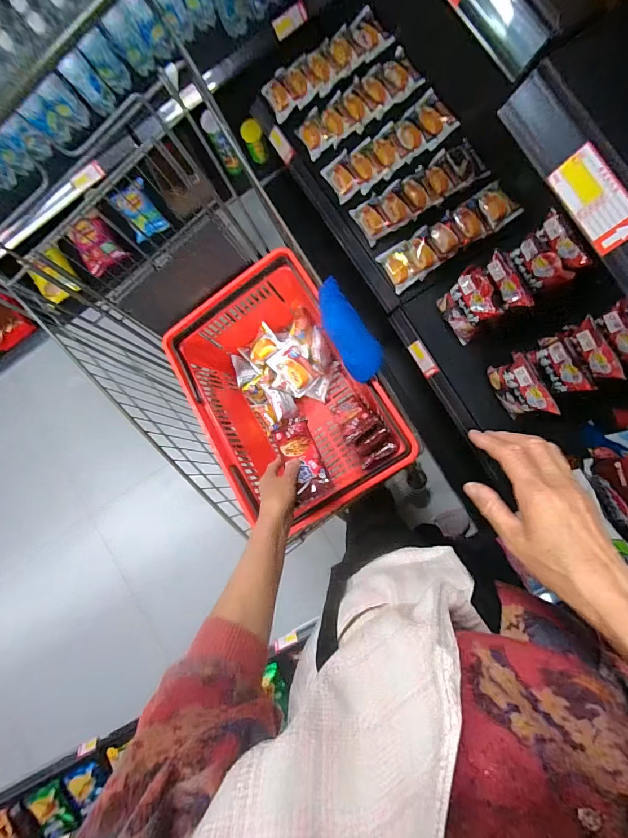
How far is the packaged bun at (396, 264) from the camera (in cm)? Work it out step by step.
Endpoints: (389, 248), (411, 284)
Actual span ≈ 10.2 cm
Span in the image = sqrt((411 - 389)^2 + (284 - 248)^2) = 42 px
Focal length ≈ 370 px
Distance from the camera = focal length * actual span / span in the image = 370 * 10.2 / 42 = 89.9 cm
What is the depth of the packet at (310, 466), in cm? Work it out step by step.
Endpoints: (286, 420), (316, 496)
Actual span ≈ 14.2 cm
Span in the image = sqrt((316 - 286)^2 + (496 - 420)^2) = 82 px
Distance from the camera = focal length * actual span / span in the image = 370 * 14.2 / 82 = 64.1 cm
